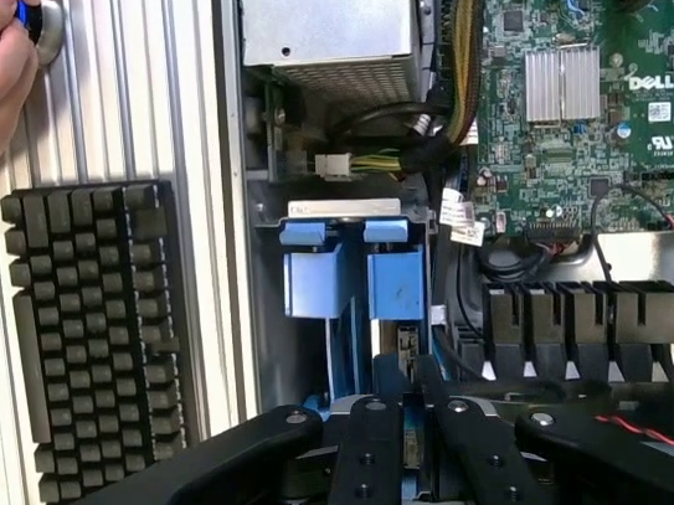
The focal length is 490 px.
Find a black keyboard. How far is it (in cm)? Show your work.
Position in the image: (94, 269)
Endpoints: (21, 351), (184, 331)
Size in pixels = √((184 - 21)² + (351 - 331)²) = 164 px
Actual size ≈ 12.3 cm
Depth = focal length · actual size / size in pixels = 490 · 12.3 / 164 = 36.8 cm
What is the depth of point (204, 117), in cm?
36.4
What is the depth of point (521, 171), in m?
0.32
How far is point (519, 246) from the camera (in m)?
0.33
